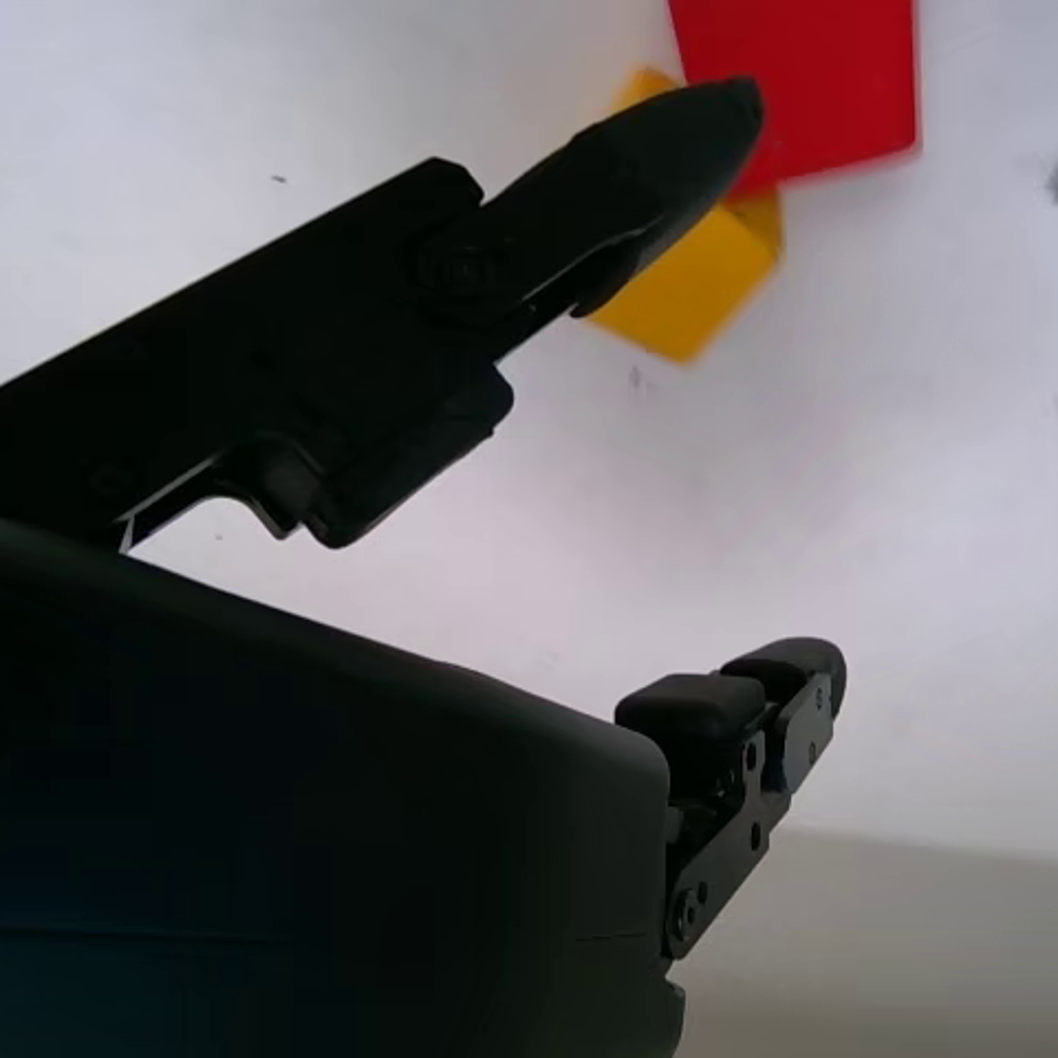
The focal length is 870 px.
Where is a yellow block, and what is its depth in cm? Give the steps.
Location: (695, 287)
Edge pixels: (638, 341), (781, 216)
Size in the image = √((781 - 638)² + (341 - 216)²) = 190 px
True size ≈ 4.9 cm
Depth = focal length × true size / size in the image = 870 × 4.9 / 190 = 22.4 cm
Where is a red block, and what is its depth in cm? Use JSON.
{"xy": [832, 65], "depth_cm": 19.6}
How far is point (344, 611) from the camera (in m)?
0.489
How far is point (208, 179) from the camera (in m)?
0.272
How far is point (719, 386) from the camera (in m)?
0.320
